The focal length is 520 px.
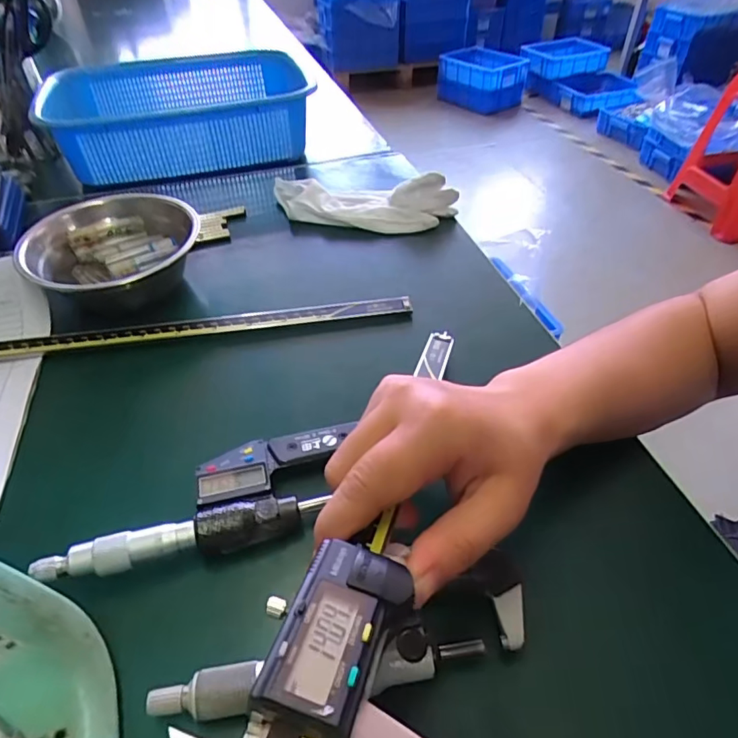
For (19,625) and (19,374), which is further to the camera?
(19,374)

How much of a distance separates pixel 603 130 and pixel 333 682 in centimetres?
263.9

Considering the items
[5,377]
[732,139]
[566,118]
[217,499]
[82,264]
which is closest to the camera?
[217,499]

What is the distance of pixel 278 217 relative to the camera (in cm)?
49.6

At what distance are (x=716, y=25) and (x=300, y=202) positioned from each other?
103.08 inches

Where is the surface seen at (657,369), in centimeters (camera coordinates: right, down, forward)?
(16.6, 0.0, 30.0)

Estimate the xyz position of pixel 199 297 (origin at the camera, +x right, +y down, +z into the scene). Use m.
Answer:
(-0.149, -0.063, 0.460)

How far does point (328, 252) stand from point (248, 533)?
0.945 ft

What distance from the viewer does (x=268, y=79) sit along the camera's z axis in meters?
0.597

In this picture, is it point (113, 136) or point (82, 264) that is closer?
point (82, 264)

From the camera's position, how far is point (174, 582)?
0.849 feet

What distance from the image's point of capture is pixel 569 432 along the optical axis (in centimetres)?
25.0

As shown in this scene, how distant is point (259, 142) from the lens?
1.777ft

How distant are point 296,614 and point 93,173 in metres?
0.507

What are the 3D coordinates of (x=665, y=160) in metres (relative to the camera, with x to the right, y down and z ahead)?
(1.113, -0.782, 1.963)

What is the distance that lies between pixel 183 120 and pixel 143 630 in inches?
17.47

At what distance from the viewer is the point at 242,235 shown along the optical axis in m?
0.487

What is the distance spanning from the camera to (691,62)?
2.174 meters

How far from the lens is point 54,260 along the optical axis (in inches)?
15.84

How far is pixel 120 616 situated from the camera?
0.246 m

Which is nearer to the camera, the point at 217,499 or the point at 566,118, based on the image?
the point at 217,499

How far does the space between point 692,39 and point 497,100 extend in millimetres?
810

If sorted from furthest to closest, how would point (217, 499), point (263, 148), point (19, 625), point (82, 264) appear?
point (263, 148), point (82, 264), point (217, 499), point (19, 625)
